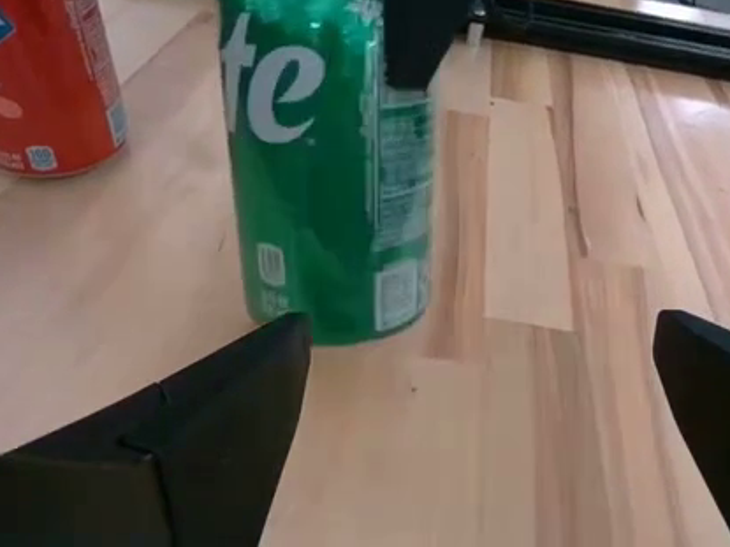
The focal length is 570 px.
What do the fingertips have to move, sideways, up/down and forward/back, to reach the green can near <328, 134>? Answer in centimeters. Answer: 3.9 cm left; 2.8 cm up; 5.3 cm forward.
